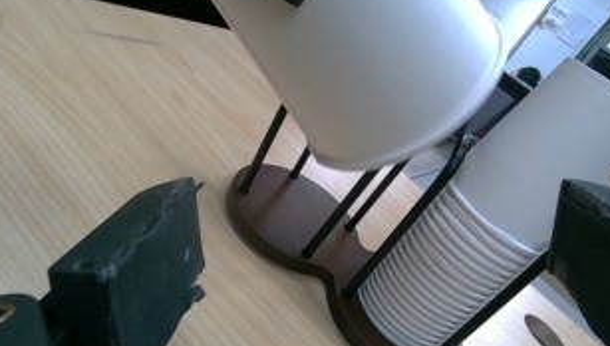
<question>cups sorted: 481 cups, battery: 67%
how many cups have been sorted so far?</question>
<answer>481 cups</answer>
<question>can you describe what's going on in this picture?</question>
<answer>a dark brown cup holder with black metal rods is sitting on a light wood table, with white cups in it. one side has a tall stack of nested cups and the other has a white cup upside down or tilted toward the camera. black gripper fingers show at the left and right edges, and there's a bright room in the background.</answer>
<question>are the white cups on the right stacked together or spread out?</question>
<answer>stacked together</answer>
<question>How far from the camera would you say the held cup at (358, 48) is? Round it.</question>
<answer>0.11 m or so.</answer>
